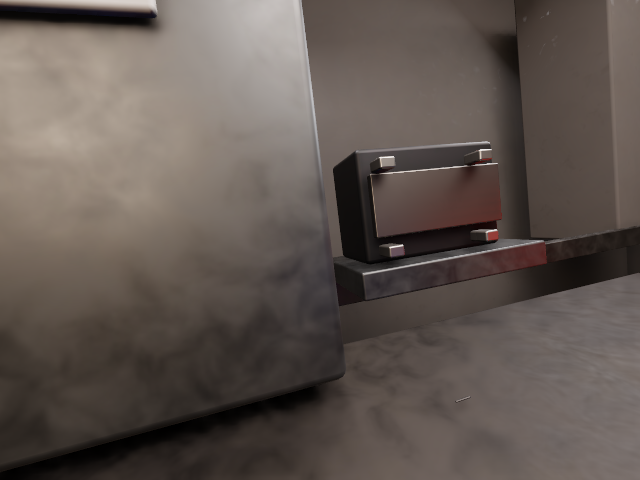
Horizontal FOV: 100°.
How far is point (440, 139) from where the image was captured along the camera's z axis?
143.4cm

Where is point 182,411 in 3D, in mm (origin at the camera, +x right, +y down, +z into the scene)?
(-156, 195, 305)

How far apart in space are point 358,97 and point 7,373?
1425 mm

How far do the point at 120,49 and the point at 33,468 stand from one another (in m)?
0.481

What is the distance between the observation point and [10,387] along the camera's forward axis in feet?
0.872

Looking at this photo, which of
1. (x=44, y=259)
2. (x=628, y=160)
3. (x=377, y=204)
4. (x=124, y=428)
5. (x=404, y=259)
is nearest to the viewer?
(x=44, y=259)

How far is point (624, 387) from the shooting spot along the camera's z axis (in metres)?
0.324

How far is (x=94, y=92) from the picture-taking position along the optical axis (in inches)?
10.75

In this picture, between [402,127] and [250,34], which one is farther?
[402,127]

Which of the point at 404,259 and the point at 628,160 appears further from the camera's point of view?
the point at 628,160

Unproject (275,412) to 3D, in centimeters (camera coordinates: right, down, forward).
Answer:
(-5.9, 22.8, 35.6)

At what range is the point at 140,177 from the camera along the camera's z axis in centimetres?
28.6

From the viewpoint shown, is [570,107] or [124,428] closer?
[124,428]

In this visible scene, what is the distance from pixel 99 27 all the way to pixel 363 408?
0.517 metres

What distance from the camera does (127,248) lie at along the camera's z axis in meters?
0.286

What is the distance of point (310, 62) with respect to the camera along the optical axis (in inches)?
49.24

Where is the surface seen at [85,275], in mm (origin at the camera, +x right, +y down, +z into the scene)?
(-242, 37, 277)

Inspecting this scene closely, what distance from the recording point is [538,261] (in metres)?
0.645

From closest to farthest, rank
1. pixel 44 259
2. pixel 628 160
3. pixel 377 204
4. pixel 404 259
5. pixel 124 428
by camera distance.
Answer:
pixel 44 259, pixel 124 428, pixel 377 204, pixel 404 259, pixel 628 160

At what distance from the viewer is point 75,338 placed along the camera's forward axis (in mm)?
278

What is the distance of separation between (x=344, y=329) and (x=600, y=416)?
1.103 meters

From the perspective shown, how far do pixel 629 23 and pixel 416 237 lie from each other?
1.284m

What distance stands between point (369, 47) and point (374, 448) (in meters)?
1.567
